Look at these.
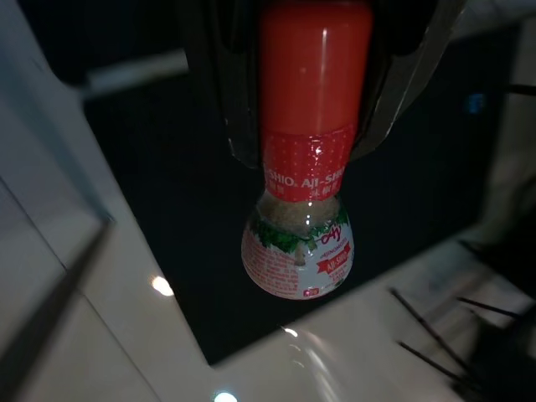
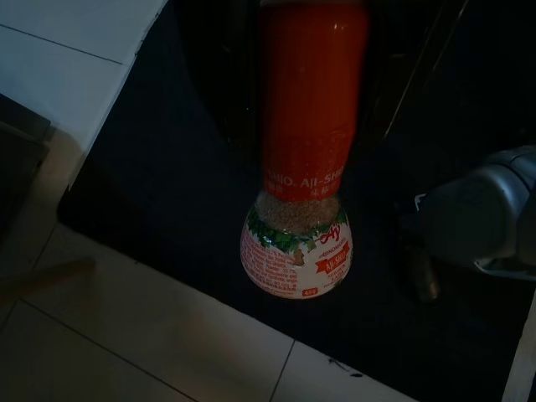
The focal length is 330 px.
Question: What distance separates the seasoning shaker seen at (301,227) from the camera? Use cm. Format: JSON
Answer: {"value_cm": 9.7}

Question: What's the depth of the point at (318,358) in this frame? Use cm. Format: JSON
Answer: {"value_cm": 62.0}

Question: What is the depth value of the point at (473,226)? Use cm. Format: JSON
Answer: {"value_cm": 30.9}

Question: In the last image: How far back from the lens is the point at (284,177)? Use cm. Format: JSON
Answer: {"value_cm": 8.4}

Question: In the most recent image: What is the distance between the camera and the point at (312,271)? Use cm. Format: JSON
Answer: {"value_cm": 10.5}

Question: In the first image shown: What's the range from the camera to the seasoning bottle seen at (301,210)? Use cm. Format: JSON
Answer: {"value_cm": 8.9}

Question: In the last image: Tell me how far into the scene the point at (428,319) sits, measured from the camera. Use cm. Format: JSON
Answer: {"value_cm": 59.1}

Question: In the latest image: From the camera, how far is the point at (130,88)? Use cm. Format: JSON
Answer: {"value_cm": 80.2}

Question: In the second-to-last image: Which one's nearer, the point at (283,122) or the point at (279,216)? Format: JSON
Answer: {"value": "point at (283,122)"}

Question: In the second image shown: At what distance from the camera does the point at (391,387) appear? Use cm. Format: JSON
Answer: {"value_cm": 59.0}

